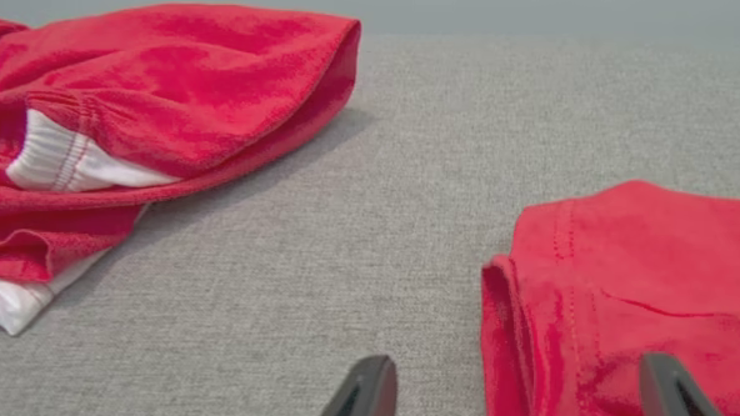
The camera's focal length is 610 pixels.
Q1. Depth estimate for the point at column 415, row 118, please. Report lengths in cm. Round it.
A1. 29

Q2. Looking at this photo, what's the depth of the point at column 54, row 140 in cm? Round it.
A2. 21

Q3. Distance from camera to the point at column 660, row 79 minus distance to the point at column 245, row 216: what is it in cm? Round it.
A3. 7

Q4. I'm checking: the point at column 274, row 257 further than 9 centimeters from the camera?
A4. Yes.

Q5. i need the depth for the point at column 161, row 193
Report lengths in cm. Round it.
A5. 23

